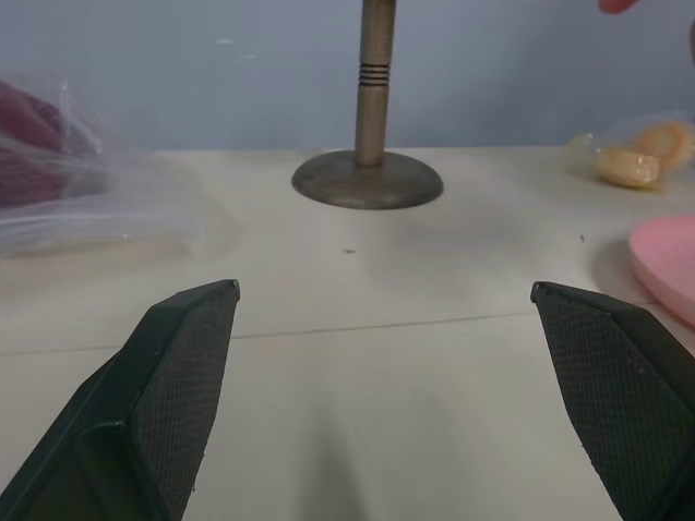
**What is the distance between the camera and point (379, 275) in inches? Format: JSON**
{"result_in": 11.9}

**How far does point (39, 241) lie from the point of view of this shot in inches? Format: JSON**
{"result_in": 12.1}

**depth of point (419, 391)
In inches, please. Format: JSON**
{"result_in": 8.0}

